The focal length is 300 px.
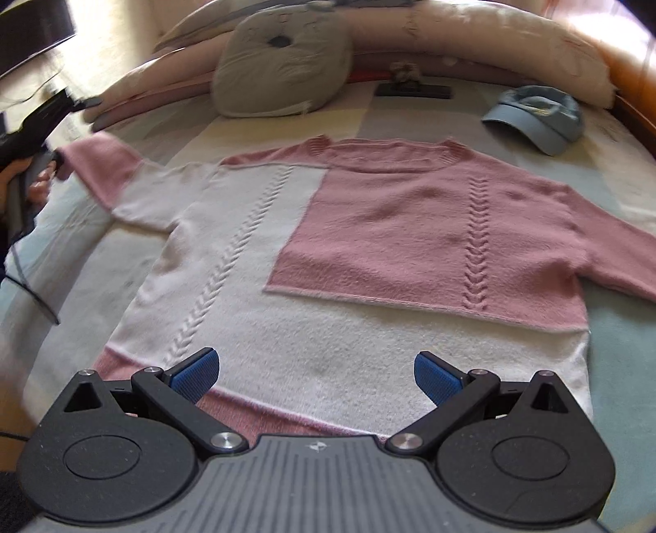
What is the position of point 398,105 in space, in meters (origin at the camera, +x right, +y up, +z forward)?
(0.149, 0.323, 0.478)

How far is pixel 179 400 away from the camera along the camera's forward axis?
69mm

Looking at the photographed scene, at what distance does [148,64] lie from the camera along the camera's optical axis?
748 millimetres

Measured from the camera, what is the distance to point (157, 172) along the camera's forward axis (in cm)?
46.3

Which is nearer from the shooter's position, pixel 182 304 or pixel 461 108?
pixel 182 304

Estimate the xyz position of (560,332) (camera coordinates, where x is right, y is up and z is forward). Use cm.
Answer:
(19.3, -4.0, 18.2)

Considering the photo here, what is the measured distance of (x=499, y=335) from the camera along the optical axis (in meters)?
0.197

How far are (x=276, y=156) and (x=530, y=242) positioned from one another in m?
0.343

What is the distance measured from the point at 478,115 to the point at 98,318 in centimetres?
65.4

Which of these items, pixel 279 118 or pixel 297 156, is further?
pixel 279 118

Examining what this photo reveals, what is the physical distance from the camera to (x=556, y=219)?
248 millimetres

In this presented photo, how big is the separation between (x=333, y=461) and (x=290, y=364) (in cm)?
17.1

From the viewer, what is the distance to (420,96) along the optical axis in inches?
19.59

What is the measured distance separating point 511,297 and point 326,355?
157mm

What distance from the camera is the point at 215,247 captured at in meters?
0.311

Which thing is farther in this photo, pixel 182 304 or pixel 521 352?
pixel 182 304

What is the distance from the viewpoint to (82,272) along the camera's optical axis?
0.345 meters

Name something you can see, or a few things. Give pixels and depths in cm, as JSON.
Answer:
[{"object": "grey cat-face cushion", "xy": [283, 66], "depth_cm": 49.0}, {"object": "blue cap", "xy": [537, 117], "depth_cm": 34.5}]
